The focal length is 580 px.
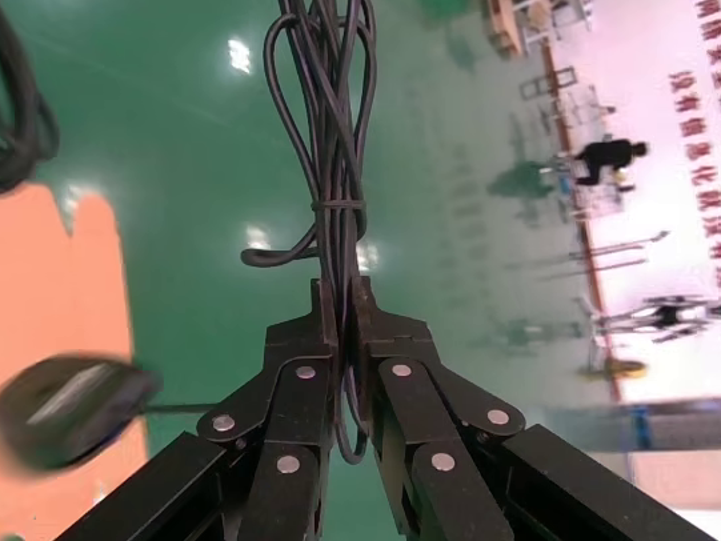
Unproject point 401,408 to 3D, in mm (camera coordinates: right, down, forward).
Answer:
(7, 24, 103)

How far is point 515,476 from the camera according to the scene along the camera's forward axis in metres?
0.095

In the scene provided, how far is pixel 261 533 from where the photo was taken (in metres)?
0.075

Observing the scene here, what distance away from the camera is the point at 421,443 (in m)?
0.094

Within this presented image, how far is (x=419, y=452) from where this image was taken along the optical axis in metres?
0.091

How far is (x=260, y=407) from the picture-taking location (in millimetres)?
106

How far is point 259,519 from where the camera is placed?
0.254 ft

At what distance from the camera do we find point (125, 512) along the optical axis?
0.255 ft

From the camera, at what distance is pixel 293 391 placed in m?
0.111

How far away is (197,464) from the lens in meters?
0.089

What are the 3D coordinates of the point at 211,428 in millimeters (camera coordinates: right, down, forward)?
(-26, 28, 99)
